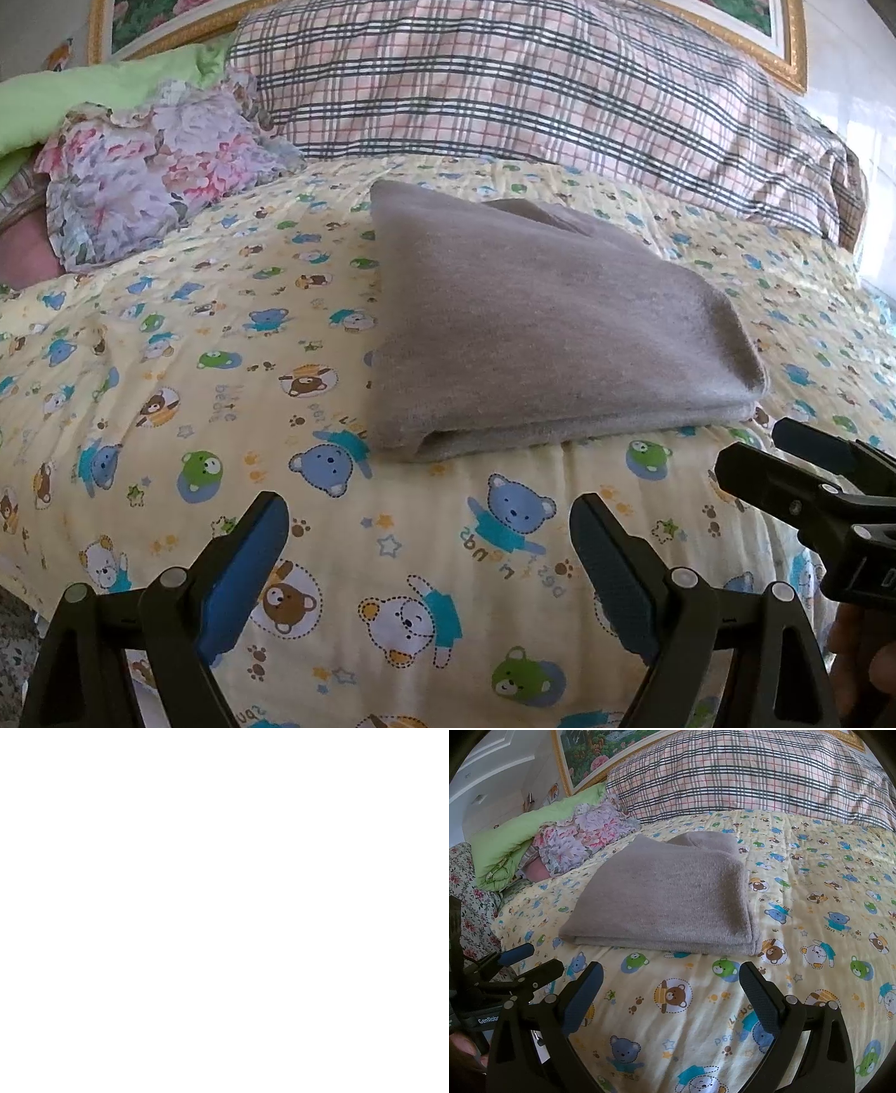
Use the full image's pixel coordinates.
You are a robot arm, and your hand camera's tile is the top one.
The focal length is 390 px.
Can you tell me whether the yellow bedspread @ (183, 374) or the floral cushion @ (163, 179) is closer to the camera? the yellow bedspread
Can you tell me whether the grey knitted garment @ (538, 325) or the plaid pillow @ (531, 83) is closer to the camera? the grey knitted garment
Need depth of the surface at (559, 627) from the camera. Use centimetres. about 11.5 cm
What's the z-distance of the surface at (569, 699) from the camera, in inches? about 3.8 in
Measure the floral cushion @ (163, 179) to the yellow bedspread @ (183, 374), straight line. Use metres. about 0.405 m
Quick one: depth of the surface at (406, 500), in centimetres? about 15.0 cm
